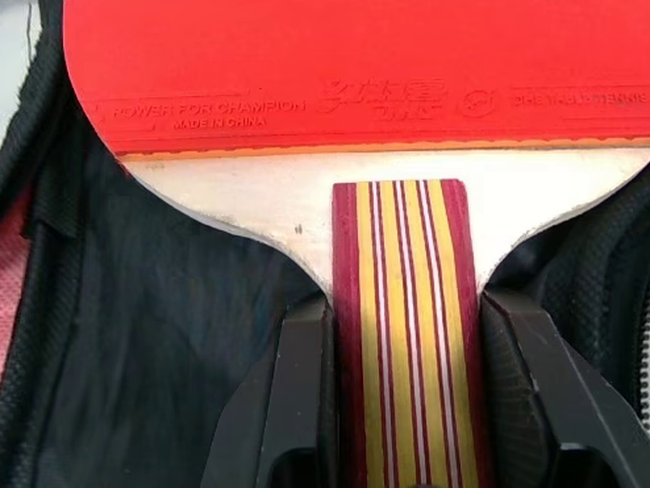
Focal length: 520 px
Point to the table tennis paddle, then give the depth in cm. If it isn't there, say "skip". (386,34), 11.0cm
Where in the image can you see the striped wooden handle? If it isn't there, say "skip". (400,336)
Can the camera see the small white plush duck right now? No
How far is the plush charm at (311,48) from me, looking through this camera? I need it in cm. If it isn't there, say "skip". skip
